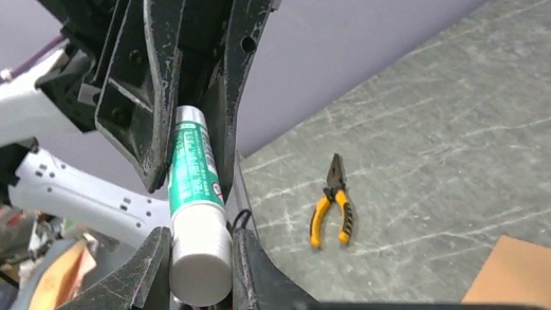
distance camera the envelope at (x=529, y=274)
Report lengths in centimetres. around 43.0 centimetres
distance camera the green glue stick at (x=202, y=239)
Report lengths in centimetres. around 13.5 centimetres
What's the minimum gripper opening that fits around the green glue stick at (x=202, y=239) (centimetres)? around 1.8 centimetres
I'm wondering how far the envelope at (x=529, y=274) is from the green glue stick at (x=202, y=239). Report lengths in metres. around 0.423 metres
